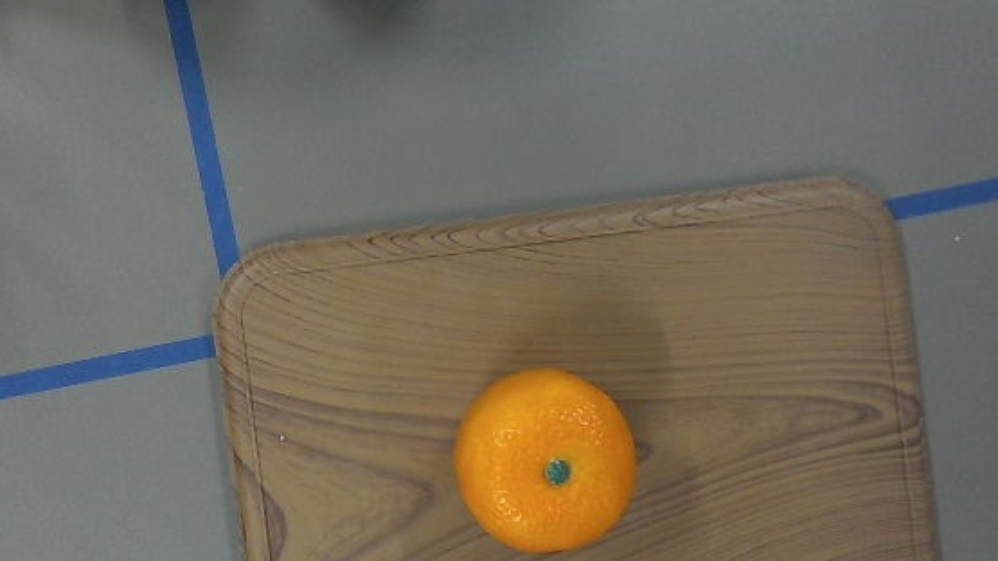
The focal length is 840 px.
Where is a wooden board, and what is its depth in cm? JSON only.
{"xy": [774, 299], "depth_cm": 36.1}
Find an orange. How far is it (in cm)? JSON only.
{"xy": [549, 461], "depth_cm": 30.6}
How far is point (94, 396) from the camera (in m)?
0.36
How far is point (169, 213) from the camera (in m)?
0.36
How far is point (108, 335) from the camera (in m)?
0.36
